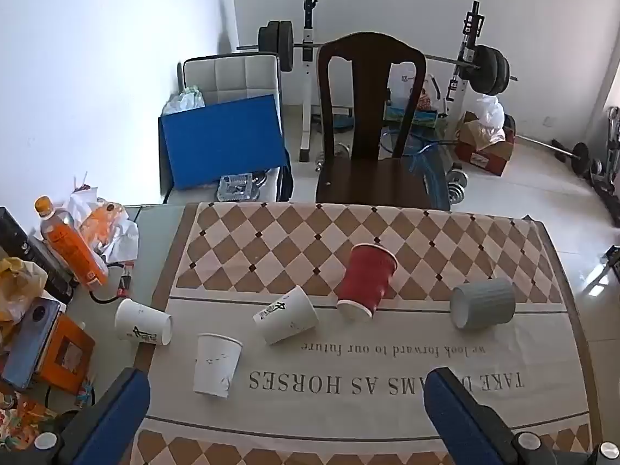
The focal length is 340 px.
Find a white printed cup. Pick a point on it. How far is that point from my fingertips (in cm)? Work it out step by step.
Where the fingertips would meet: at (283, 359), depth ~ 13.1 cm
White printed cup: at (286, 314), depth ~ 51.7 cm
Ahead = object depth - fingertip depth = 51.7 - 13.1 = 38.6 cm
Right of the fingertips ~ 0.5 cm
Down from the fingertips ~ 3.2 cm
Total distance = sqrt(ahead**2 + right**2 + down**2) = sqrt(38.6**2 + 0.5**2 + 3.2**2) = 38.7 cm
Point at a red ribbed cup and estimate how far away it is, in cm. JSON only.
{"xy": [365, 280], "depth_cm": 53.7}
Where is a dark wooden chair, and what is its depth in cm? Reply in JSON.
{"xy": [370, 121], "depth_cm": 122.1}
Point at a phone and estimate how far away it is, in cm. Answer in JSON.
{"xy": [32, 342], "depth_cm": 42.3}
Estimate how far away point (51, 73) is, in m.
0.506
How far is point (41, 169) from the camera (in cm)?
55.6
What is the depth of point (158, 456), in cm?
44.7
